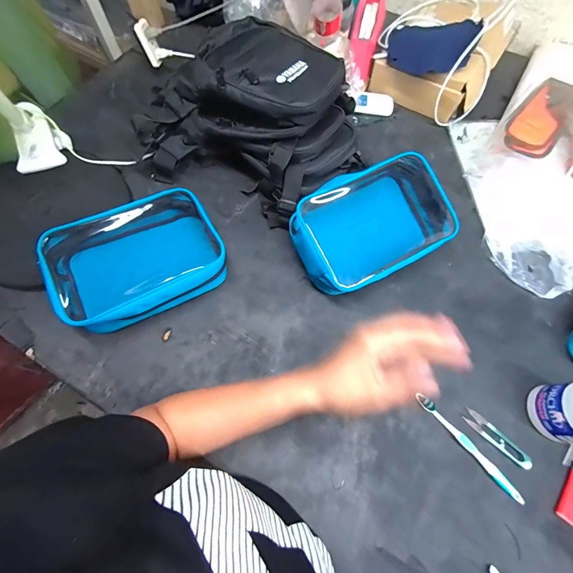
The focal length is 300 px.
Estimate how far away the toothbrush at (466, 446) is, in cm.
41.9
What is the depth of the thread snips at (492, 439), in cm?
42.7
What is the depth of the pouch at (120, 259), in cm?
48.1
